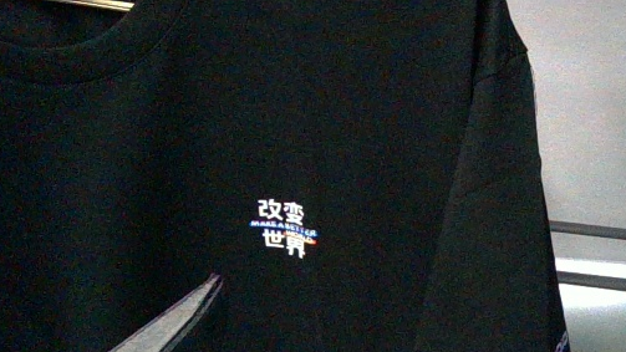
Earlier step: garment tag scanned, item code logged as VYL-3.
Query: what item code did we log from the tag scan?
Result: VYL-3
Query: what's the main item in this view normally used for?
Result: It's worn on the upper body as clothing.
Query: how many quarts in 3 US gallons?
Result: 12 quarts
Query: Under 20 inches from my fingertips to the T-shirt at x=295, y=123?
Result: Yes.
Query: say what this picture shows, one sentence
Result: A black crew-neck top with a small white Chinese print on the chest, seen up close with a pointed gripper finger at the bottom.
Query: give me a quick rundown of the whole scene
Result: A black top fills most of the view, with its neckline at the upper left and a sleeve on the right. There's a small print of white Chinese characters on the chest, and a pale pointed finger pokes in from the bottom. Behind it on the right is a light grey background with dark horizontal bars.
